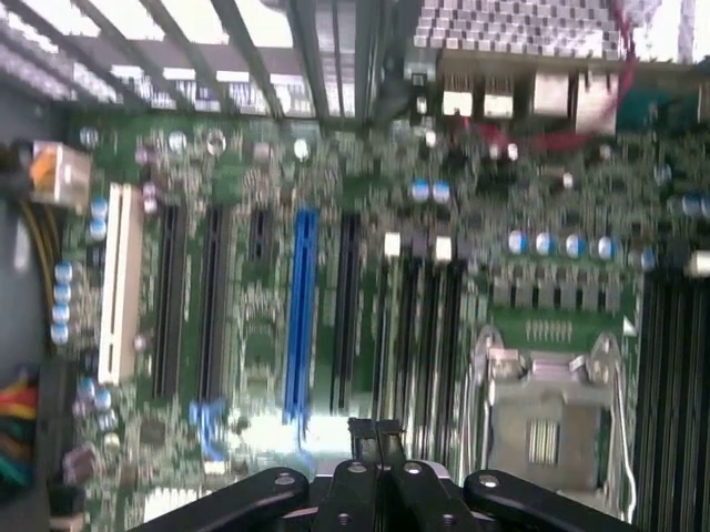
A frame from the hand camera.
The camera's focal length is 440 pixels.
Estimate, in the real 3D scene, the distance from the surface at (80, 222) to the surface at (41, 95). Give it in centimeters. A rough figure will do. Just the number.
6
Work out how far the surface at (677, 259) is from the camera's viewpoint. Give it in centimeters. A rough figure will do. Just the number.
19
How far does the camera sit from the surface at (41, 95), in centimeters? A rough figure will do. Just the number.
19
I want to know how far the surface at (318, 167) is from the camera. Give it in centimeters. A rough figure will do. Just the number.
21
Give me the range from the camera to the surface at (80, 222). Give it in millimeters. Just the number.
203
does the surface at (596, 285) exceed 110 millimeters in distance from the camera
Yes.
